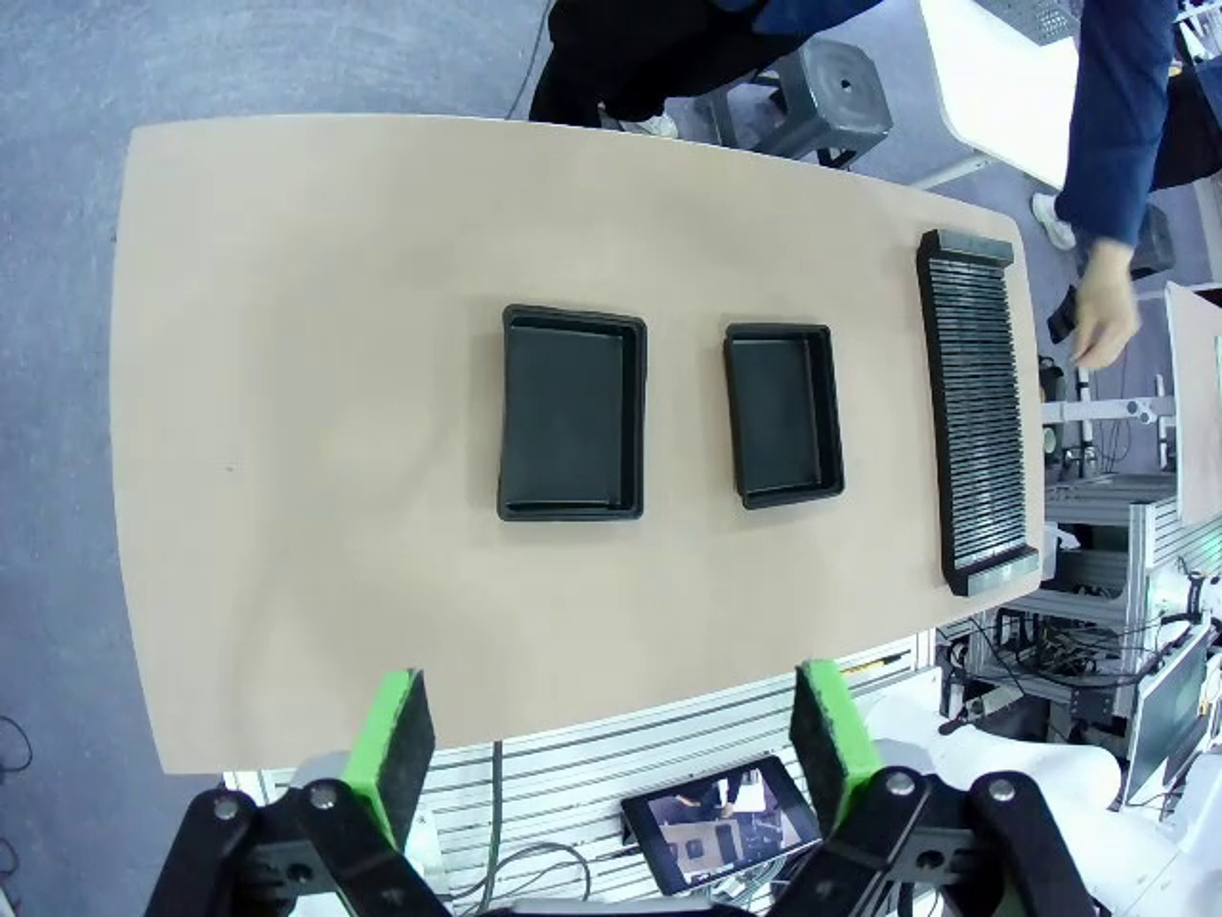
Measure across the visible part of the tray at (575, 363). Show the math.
True span ≈ 13.1 cm
Edges: (504, 413), (641, 415)
Apparent span = √((641 − 504)² + (415 − 413)²) = 137 px
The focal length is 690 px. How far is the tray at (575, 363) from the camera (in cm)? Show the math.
Distance from the camera = focal length × true span ÷ apparent span = 690 × 13.1 ÷ 137 = 66.0 cm
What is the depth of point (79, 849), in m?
1.092
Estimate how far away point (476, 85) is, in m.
1.447
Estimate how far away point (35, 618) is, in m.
1.077
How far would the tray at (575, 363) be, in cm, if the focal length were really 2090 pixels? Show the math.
Distance from the camera = focal length × true span ÷ apparent span = 2090 × 13.1 ÷ 137 = 199.8 cm
